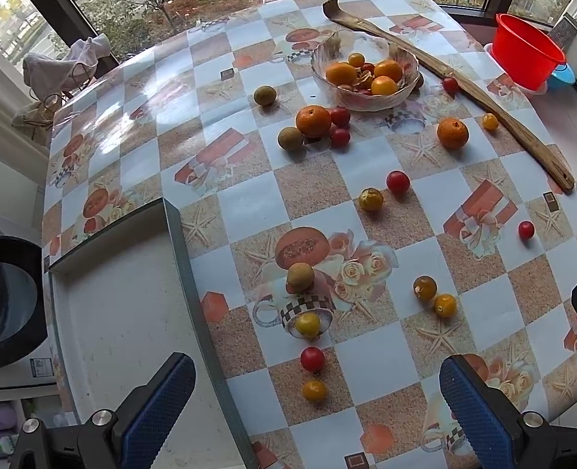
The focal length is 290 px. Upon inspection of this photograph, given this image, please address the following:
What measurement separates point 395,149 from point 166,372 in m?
0.30

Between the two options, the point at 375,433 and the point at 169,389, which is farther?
the point at 375,433

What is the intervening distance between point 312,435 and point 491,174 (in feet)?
1.13

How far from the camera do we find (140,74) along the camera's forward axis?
42.2 cm

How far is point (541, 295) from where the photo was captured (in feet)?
0.74

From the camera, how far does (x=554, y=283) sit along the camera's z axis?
22.6 cm

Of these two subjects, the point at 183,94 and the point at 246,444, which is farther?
the point at 183,94

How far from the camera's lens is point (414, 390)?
0.740ft

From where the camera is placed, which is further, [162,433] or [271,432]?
[271,432]

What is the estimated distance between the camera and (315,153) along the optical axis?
0.32m

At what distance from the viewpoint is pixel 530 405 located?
0.19 metres

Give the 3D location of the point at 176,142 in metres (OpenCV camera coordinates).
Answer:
(-0.148, -0.123, 0.355)

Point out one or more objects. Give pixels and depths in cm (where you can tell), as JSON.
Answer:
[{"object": "long wooden back scratcher", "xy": [477, 94], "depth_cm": 30.2}, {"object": "red plastic basin", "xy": [528, 53]}, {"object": "glass bowl", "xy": [401, 87]}]

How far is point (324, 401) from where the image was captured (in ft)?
0.78

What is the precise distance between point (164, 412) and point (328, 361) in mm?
195

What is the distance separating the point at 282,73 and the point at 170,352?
37.0 centimetres

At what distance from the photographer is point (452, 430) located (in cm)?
20.0

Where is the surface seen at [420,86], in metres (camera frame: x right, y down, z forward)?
(0.163, -0.198, 0.318)
